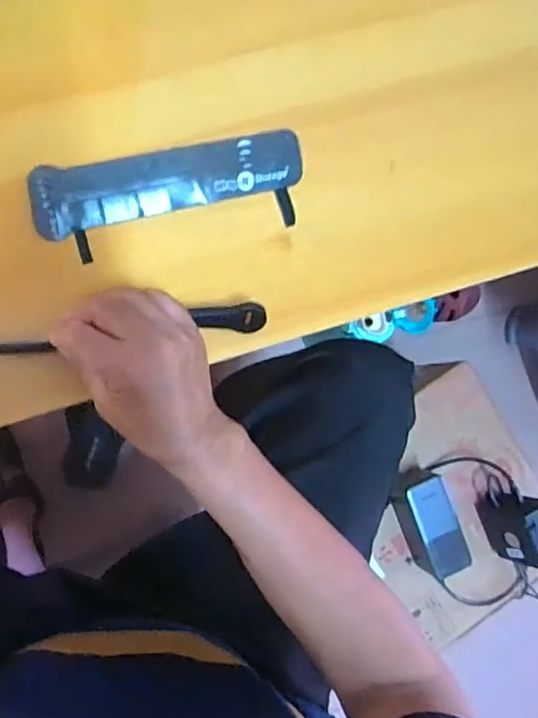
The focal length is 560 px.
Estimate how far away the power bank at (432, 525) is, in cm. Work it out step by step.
Edges: (408, 471), (450, 577)
True span ≈ 14.5 cm
Span in the image = sqrt((450 - 408)^2 + (577 - 471)^2) = 114 px
Depth = focal length * true span / span in the image = 560 * 14.5 / 114 = 71.2 cm
